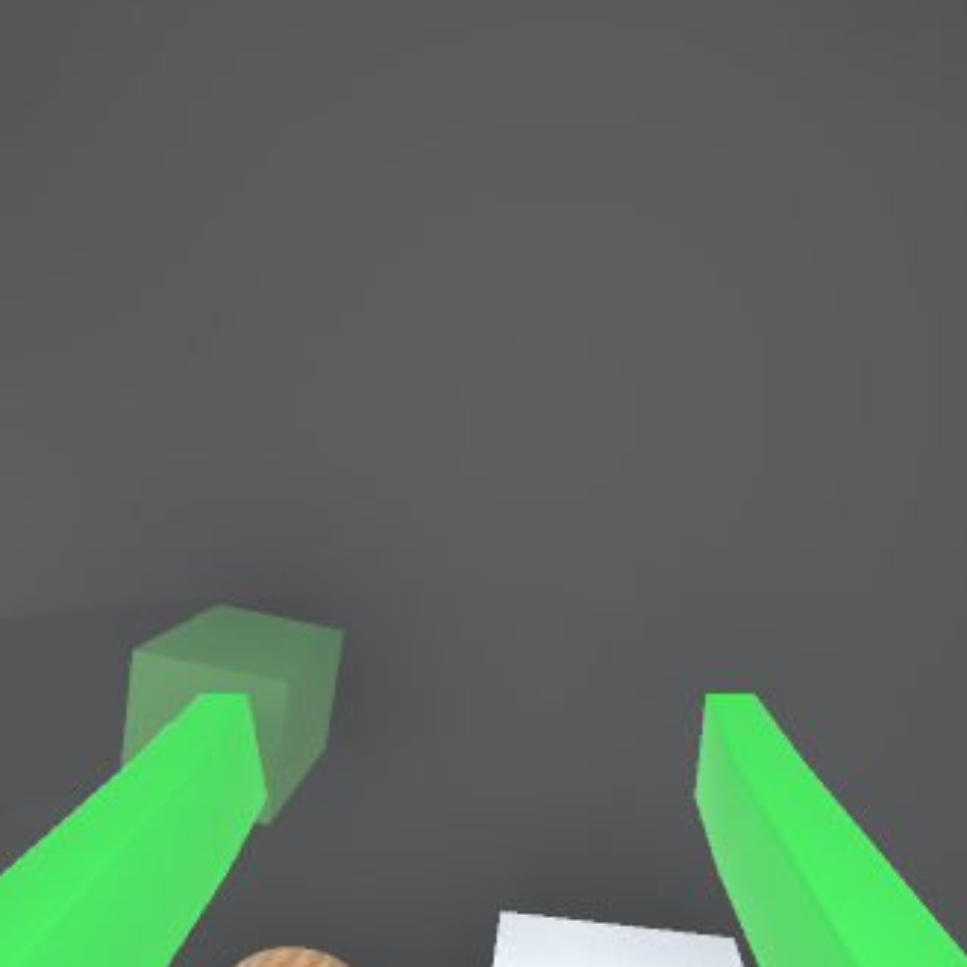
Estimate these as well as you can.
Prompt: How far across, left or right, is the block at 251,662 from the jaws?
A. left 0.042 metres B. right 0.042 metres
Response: A.

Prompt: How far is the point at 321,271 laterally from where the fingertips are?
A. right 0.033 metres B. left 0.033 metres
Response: B.

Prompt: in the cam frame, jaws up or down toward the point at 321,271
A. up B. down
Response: A.

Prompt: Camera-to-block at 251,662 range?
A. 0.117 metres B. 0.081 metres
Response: A.

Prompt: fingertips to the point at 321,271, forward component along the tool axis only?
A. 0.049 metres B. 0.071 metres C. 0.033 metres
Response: A.

